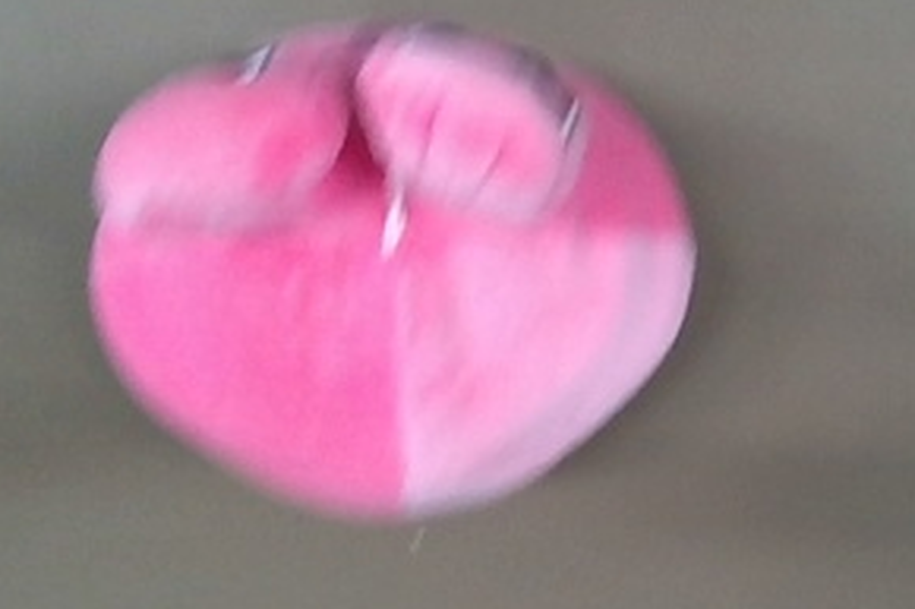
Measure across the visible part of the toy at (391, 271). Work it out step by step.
True span: about 18.6 cm
Edges: (93, 271), (692, 271)
Span in pixels = 692 - 93 = 599 px
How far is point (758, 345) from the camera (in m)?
0.47
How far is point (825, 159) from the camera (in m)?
0.46
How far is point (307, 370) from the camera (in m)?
0.34
